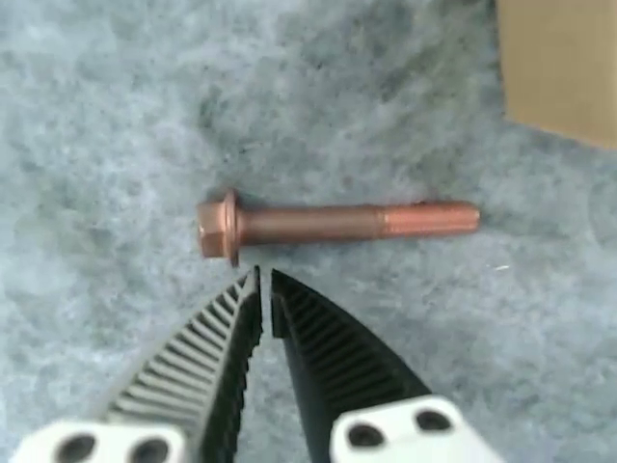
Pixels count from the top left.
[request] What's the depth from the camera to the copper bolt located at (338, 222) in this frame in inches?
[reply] 4.7
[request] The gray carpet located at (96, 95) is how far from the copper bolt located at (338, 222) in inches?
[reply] 2.9
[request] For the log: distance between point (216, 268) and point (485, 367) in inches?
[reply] 3.7
